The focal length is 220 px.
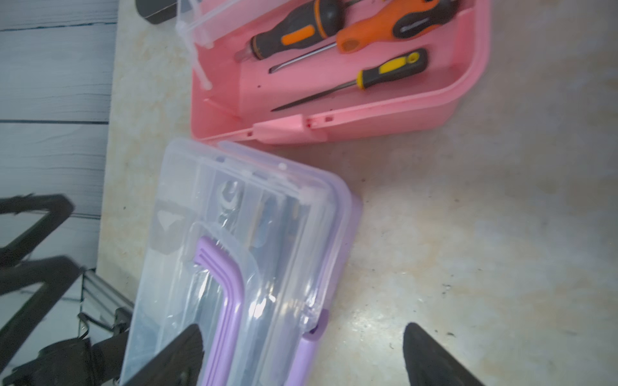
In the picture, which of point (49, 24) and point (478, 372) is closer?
point (478, 372)

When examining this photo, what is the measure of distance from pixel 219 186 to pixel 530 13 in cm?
25.7

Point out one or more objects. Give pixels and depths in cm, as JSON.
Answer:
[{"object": "purple latch", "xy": [314, 337], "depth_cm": 15.1}, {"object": "pink toolbox", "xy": [468, 83], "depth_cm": 12.1}]

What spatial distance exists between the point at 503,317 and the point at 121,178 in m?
0.642

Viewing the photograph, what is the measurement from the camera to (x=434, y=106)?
0.130 metres

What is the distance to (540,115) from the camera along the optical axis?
15.6cm

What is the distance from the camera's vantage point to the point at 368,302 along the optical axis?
215mm

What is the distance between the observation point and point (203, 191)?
162 mm

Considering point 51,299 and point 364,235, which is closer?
point 51,299

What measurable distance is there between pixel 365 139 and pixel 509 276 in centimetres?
15.5

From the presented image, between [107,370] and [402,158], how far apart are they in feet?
1.627

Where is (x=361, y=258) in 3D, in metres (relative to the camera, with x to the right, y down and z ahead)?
(0.057, 0.056, 0.219)

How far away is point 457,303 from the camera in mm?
179

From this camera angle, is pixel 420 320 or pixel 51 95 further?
pixel 51 95

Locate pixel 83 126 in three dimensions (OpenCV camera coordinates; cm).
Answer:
(-61.0, -18.7, 59.5)

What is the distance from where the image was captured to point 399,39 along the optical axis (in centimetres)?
19.3

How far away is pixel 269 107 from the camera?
10.85 inches

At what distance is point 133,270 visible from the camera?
0.447m
